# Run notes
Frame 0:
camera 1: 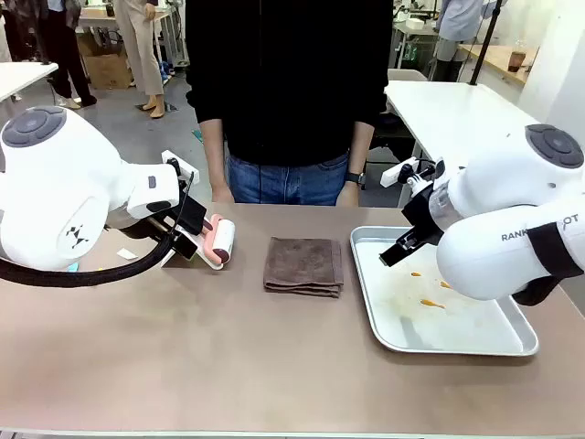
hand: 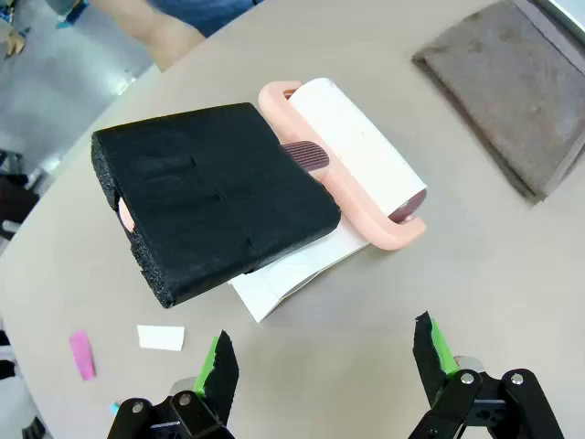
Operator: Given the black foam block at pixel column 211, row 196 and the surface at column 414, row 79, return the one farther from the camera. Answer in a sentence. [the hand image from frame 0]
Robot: Of the black foam block at pixel column 211, row 196 and the surface at column 414, row 79, the camera is farther from the surface at column 414, row 79.
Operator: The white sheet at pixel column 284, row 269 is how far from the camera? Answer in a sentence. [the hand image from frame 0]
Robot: Measured from the camera, the white sheet at pixel column 284, row 269 is 158 mm away.
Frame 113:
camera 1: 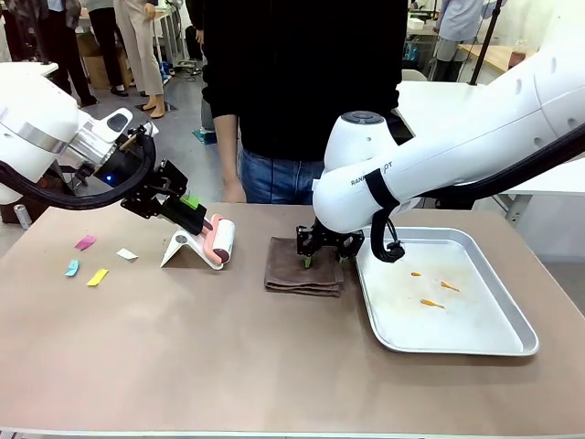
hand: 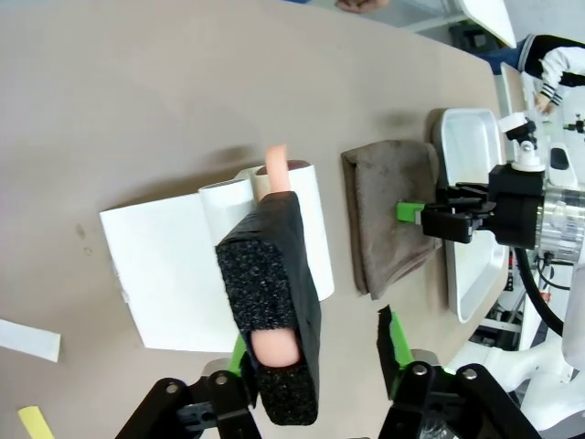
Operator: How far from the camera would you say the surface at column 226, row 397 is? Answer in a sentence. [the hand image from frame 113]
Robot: The distance from the camera to the surface at column 226, row 397 is 87 mm.
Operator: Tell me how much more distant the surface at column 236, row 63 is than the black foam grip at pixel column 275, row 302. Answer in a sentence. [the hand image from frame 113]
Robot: The depth of the surface at column 236, row 63 exceeds that of the black foam grip at pixel column 275, row 302 by 141 mm.
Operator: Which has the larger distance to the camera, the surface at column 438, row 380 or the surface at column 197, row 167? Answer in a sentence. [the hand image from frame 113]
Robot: Looking at the surface at column 438, row 380 and the surface at column 197, row 167, the one further back is the surface at column 197, row 167.
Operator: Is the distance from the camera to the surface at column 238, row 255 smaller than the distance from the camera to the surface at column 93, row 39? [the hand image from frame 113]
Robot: yes
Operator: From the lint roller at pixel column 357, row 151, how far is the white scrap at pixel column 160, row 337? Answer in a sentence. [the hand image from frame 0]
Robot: The Euclidean distance from the lint roller at pixel column 357, row 151 to the white scrap at pixel column 160, row 337 measures 214 mm.
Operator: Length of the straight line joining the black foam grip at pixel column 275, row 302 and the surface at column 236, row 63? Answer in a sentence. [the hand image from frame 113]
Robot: The Euclidean distance from the black foam grip at pixel column 275, row 302 to the surface at column 236, row 63 measures 220 mm.
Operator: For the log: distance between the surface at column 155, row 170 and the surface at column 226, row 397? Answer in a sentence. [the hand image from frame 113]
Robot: The real-world distance between the surface at column 155, row 170 and the surface at column 226, row 397 is approximately 175 mm.
